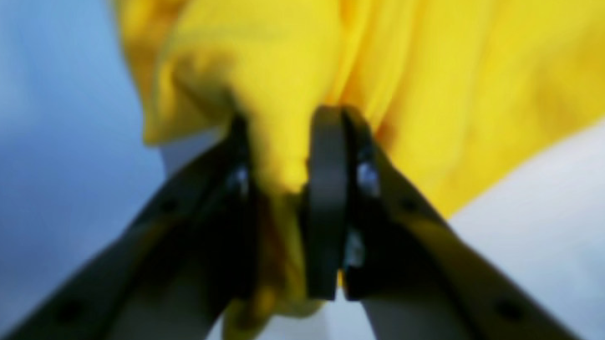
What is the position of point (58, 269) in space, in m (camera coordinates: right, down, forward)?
(-0.103, 0.042, 0.190)

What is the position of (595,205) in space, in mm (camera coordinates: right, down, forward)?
(121, 15, 189)

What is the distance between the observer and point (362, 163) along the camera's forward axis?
95 mm

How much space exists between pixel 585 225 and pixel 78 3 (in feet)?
0.741

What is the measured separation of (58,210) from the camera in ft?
0.617

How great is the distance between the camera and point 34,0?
17.9cm

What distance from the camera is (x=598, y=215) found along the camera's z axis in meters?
0.190

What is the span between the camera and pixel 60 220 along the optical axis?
0.188 meters

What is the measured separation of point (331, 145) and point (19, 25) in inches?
6.10

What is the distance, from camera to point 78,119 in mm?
184

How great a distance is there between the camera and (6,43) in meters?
0.181

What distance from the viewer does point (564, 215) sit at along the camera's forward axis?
190mm

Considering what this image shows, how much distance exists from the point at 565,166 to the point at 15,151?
0.227 meters

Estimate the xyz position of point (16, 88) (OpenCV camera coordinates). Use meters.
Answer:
(-0.118, -0.033, 0.183)

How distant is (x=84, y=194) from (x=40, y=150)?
2.6 cm

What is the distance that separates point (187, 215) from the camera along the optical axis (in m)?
0.081
